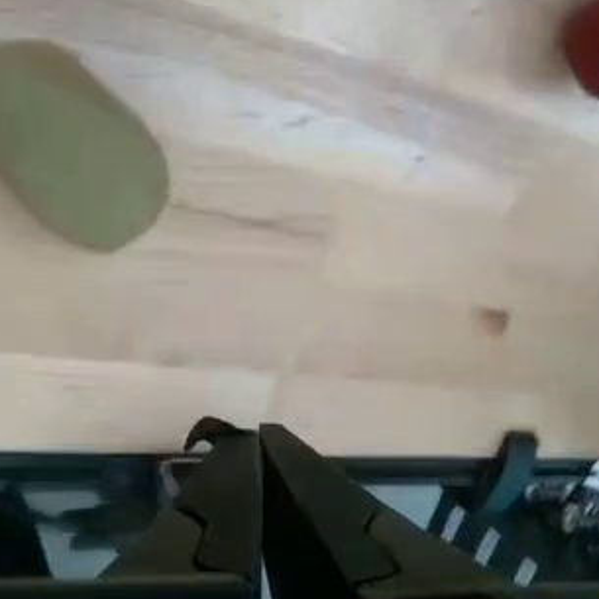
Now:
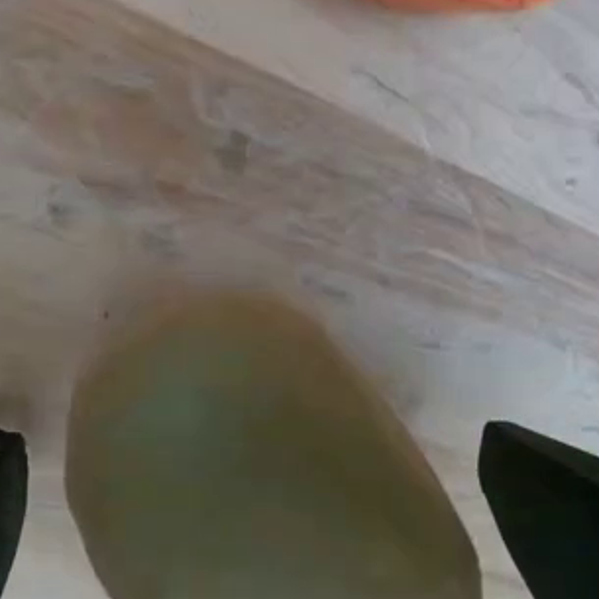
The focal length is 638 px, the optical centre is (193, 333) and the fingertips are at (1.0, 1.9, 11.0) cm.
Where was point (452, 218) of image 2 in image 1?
[127, 3]
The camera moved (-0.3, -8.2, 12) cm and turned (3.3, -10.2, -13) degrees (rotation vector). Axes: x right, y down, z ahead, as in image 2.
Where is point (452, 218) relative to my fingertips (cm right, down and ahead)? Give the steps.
Match in image 1: (127, 3)
Lens distortion: small
With the camera's turn undone = (127, 3) rotated by (-3.3, 10.2, 13) degrees = (311, 52)
Parallax in y = 52 - 218 = -166 px
Pixels from centre = 52 - 333 = -281 px
Depth = (focal length * move down - pixels from centre * move ahead) / parallax = (638 * (-8.2) - (-281) * 12) / (-166) = (-5231.6 - (-3372)) / (-166) = -1859.6 / (-166) = 11.2 cm
Right of the camera = (x - centre x) * depth / focal length = (452 - 193) * 11.2 / 638 = 4.5 cm
Down from the camera = (y - centre y) * depth / focal length = (218 - 333) * 11.2 / 638 = -2.0 cm
Offset = (right, down, depth) - fingertips = (4.5, -2.0, 11.2) - (1.0, 1.9, 11.0) = (3.5, -3.9, 0.2) cm
Would the fingertips close on that exact spot? no
